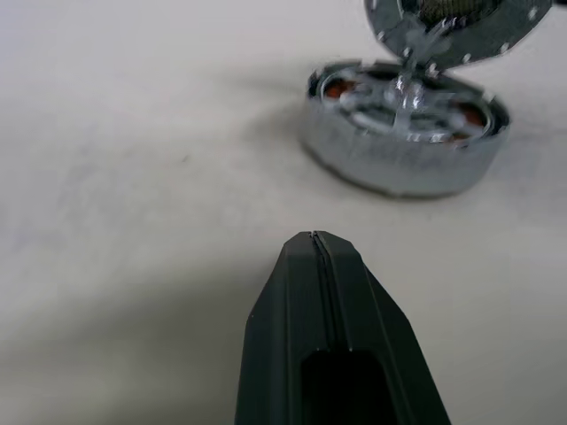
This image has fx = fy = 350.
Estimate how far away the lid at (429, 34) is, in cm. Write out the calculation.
Real span ≈ 5.9 cm
Opposite edges: (376, 34), (526, 34)
Span in the image = 526 - 376 = 150 px
Distance from the camera = focal length × real span / span in the image = 350 × 5.9 / 150 = 13.8 cm
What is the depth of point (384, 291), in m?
0.069
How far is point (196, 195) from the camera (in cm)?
14.1
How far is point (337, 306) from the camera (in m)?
0.063
